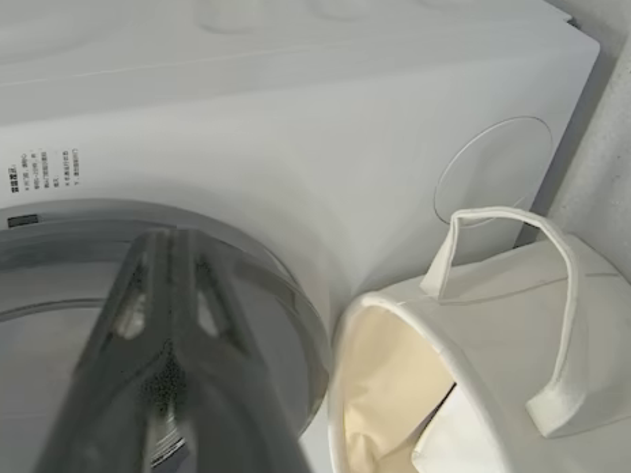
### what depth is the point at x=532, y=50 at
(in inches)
Looks like 21.2 in.

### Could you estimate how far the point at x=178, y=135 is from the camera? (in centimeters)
It's 42.9 cm away.

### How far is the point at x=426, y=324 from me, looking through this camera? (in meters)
The camera is 0.517 m from the point at x=426, y=324.

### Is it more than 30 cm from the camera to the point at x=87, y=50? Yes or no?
Yes

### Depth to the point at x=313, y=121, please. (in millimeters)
About 465 mm from the camera.

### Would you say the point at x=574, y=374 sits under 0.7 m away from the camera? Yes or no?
Yes

